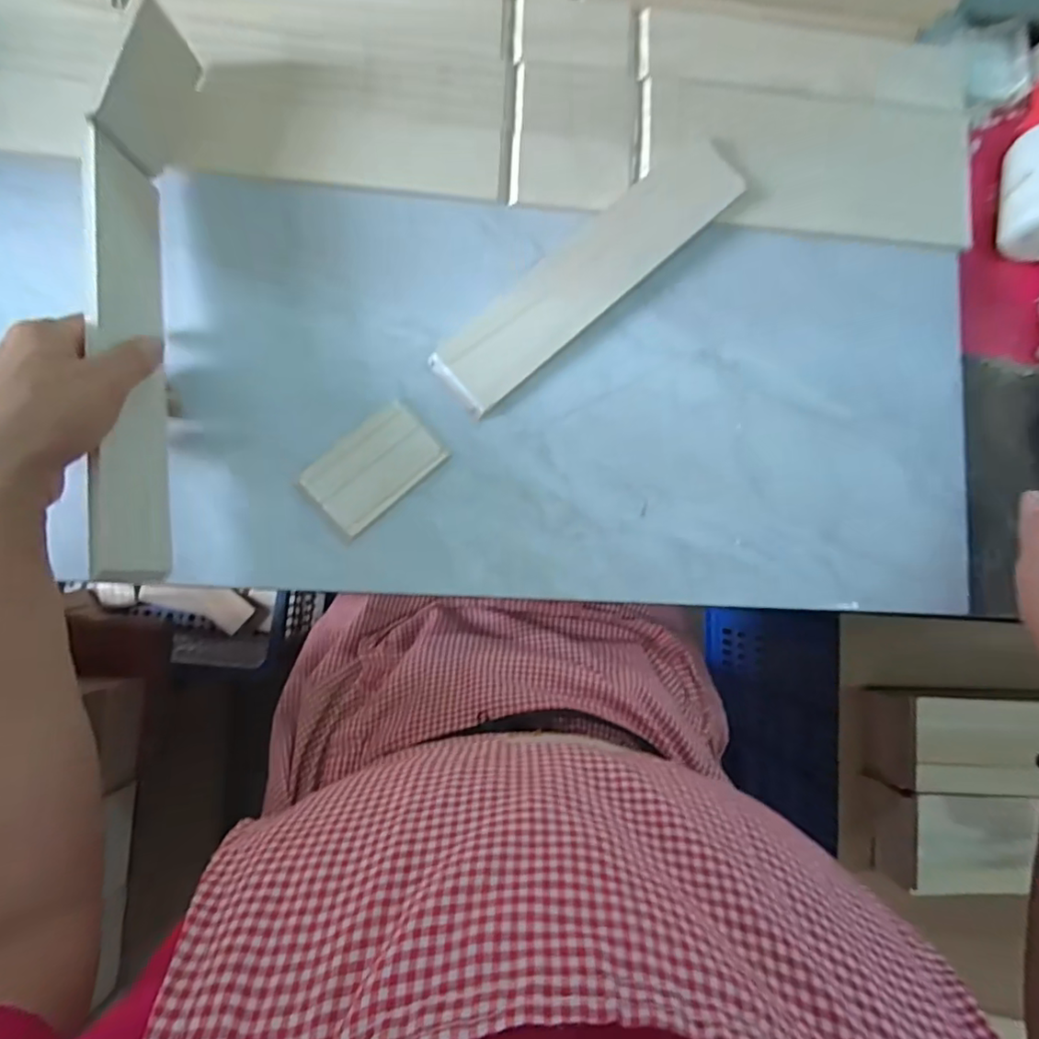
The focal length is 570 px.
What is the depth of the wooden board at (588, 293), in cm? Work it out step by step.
Endpoints: (452, 389), (725, 159)
True size ≈ 26.5 cm
Apparent size = sqrt((725 - 452)^2 + (389 - 159)^2) = 357 px
Distance from the camera = focal length * true size / apparent size = 570 * 26.5 / 357 = 42.3 cm
